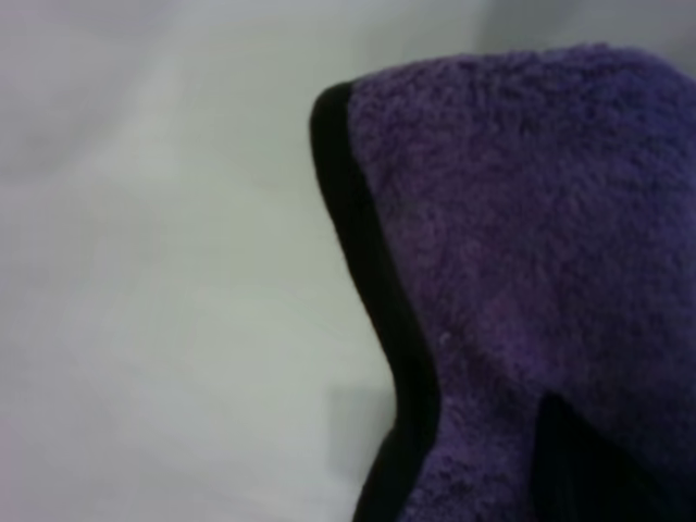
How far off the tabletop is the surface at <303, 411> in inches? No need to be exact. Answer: approximately 0 inches
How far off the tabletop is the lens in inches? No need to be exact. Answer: approximately 5 inches
